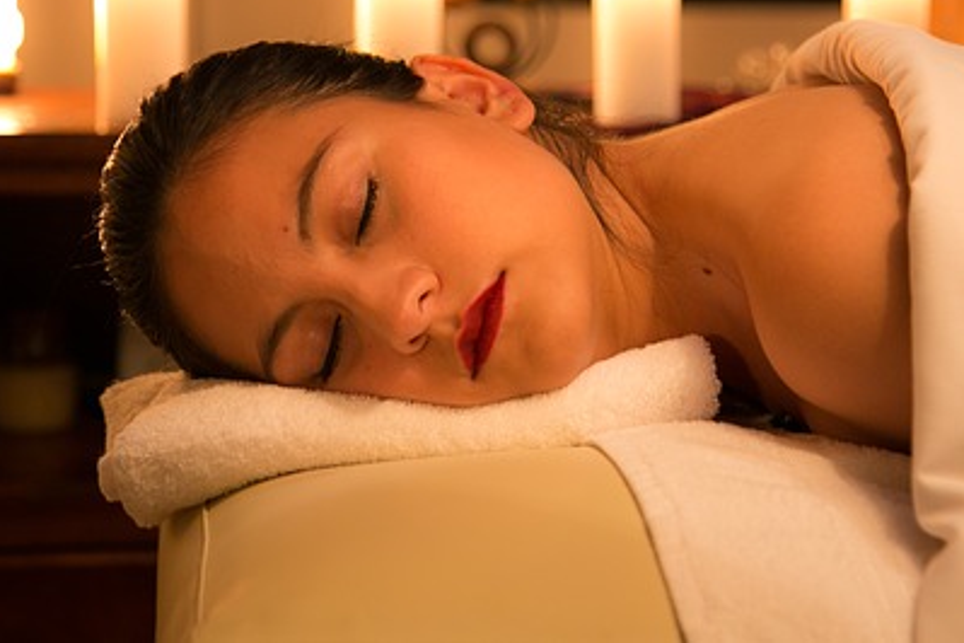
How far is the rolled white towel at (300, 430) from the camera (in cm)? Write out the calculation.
Endpoints: (103, 454), (715, 411)
True span ≈ 33.7 cm
Apparent span = √((715 − 103)² + (454 − 411)²) = 614 px
Focal length ≈ 1910 px
Depth = focal length × true span / apparent span = 1910 × 33.7 / 614 = 104.8 cm
